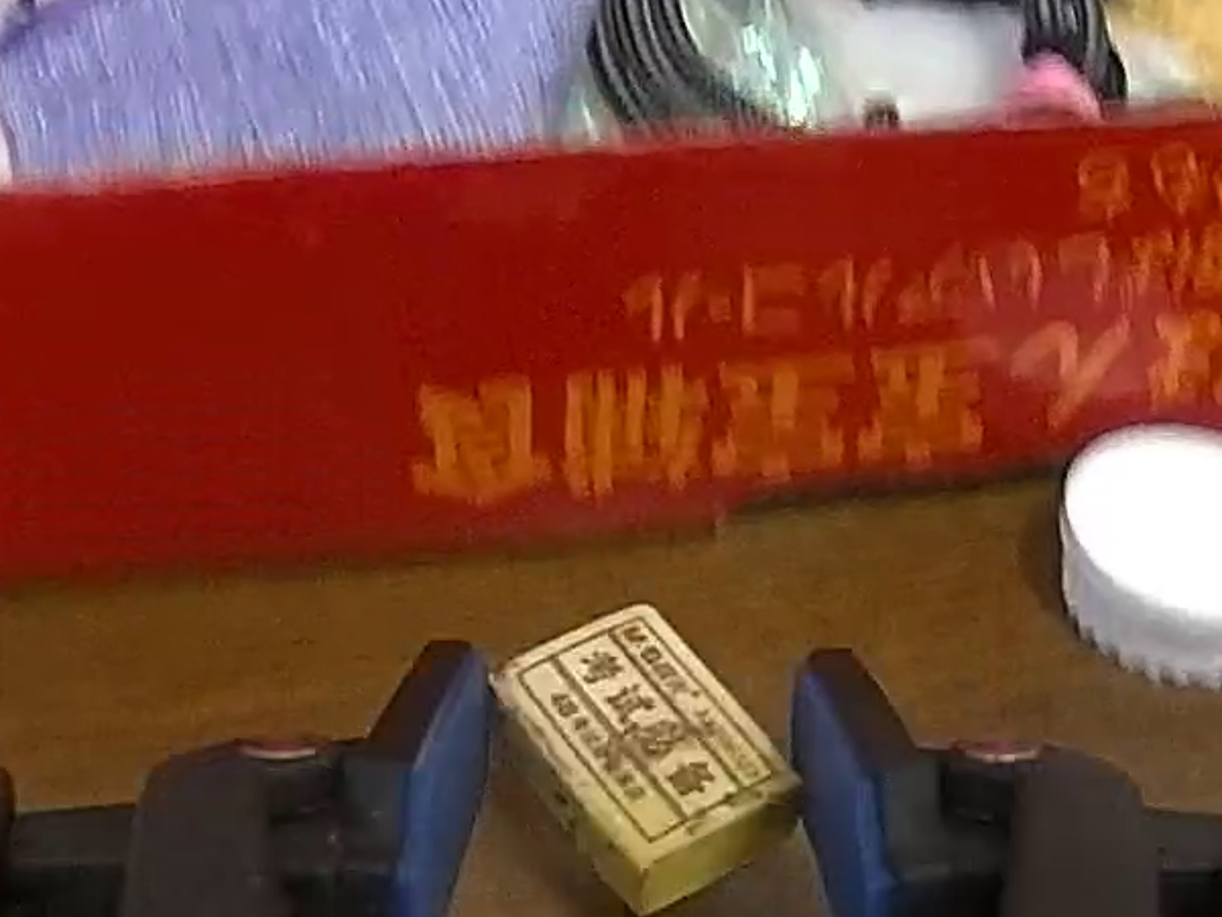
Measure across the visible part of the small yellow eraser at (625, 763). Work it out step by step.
True size ≈ 2.1 cm
Edge pixels: (557, 811), (726, 694)
Apparent size = √((726 − 557)² + (811 − 694)²) = 206 px
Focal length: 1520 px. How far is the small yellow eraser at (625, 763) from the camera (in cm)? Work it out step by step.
Distance from the camera = focal length × true size / apparent size = 1520 × 2.1 / 206 = 15.5 cm
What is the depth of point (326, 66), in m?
0.221
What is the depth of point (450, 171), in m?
0.188
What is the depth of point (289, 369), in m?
0.202
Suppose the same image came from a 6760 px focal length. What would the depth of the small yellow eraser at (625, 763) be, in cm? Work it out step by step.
Distance from the camera = focal length × true size / apparent size = 6760 × 2.1 / 206 = 68.9 cm
